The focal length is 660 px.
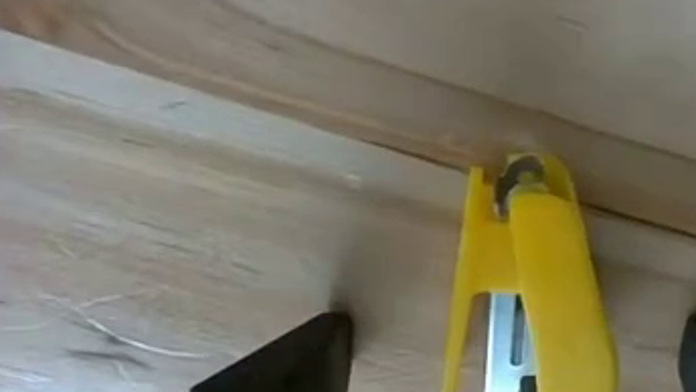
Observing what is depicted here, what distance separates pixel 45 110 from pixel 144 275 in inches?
1.07

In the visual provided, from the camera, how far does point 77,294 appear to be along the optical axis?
110 millimetres

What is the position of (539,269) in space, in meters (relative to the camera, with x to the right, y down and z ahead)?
(0.024, 0.009, 0.078)

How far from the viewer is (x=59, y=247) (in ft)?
0.351

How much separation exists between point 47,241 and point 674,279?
3.73 inches

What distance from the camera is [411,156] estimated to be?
0.092 meters

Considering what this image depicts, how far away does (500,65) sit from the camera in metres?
0.085

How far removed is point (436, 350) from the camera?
0.337 feet

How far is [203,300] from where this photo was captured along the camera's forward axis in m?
0.106

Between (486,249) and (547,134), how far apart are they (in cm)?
1.8

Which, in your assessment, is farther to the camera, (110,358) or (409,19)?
(110,358)

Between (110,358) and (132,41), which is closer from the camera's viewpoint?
(132,41)

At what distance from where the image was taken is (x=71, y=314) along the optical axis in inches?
4.38

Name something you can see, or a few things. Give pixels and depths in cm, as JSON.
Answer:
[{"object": "yellow stapler", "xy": [535, 296], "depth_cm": 7.8}]

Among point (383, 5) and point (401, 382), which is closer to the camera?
point (383, 5)

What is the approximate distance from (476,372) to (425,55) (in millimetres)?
51

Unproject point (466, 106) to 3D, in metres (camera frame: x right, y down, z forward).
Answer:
(0.016, -0.012, 0.088)

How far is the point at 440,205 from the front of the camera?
9.4 centimetres
